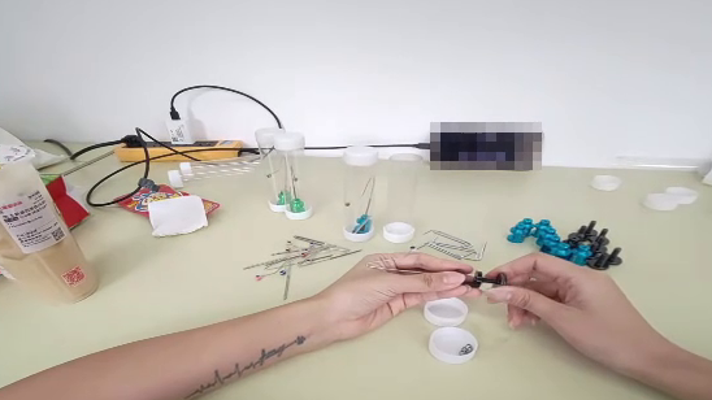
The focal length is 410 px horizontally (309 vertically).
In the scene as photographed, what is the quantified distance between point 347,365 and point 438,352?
0.231ft

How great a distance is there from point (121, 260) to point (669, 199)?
2.159ft

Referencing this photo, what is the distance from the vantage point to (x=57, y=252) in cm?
32.5

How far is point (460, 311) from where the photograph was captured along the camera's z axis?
1.135 ft

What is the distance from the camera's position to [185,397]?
0.24m

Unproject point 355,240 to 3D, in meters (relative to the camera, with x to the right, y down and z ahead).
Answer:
(-0.002, 0.063, 0.462)

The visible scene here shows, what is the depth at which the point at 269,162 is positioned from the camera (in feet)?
2.06

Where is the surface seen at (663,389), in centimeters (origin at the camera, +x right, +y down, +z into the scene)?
(19.3, 15.9, 25.1)

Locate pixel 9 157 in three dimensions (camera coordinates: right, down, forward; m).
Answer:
(-0.246, -0.039, 0.284)

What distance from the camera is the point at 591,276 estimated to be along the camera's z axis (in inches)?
11.15

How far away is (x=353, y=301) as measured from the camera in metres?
0.30

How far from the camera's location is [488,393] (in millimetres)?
256

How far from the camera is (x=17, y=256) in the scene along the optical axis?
0.990 feet

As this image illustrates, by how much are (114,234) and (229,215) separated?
14.2 cm

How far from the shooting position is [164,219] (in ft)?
1.62
